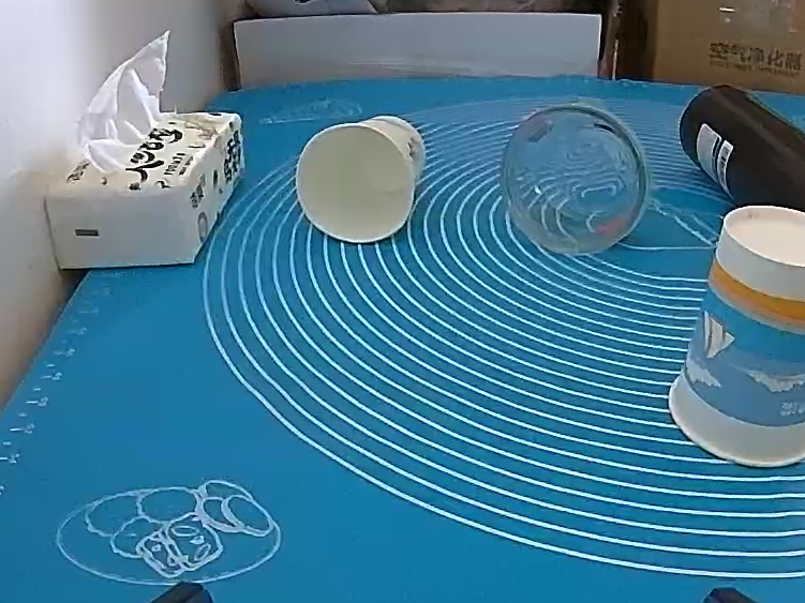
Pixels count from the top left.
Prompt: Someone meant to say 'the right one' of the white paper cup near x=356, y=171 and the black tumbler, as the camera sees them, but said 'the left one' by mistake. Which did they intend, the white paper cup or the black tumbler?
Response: the black tumbler

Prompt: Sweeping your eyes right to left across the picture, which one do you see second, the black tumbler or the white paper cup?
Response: the white paper cup

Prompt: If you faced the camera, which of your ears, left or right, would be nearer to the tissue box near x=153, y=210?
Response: right

